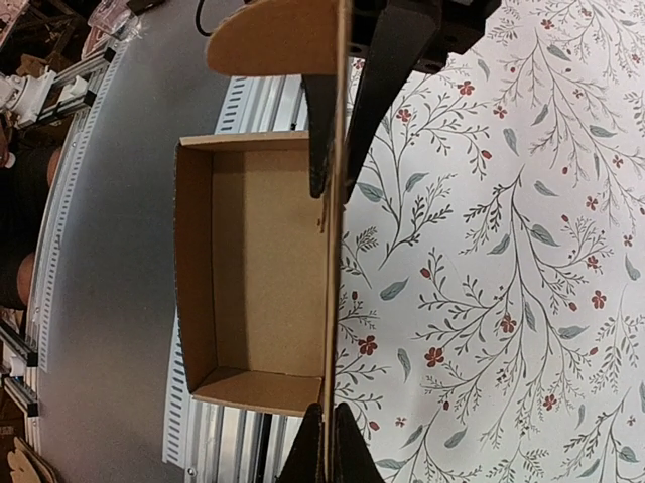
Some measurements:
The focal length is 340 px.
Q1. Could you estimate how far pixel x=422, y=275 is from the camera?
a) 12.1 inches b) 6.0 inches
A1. a

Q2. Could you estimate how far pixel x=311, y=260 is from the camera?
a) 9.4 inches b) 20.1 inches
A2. a

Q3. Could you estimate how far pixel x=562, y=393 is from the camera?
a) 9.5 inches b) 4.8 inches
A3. a

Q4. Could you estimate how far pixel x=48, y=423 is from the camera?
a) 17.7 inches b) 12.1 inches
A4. a

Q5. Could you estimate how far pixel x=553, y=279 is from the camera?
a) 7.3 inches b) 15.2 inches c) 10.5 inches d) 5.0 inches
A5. c

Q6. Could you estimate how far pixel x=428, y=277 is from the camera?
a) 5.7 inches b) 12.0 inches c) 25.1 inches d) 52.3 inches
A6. b

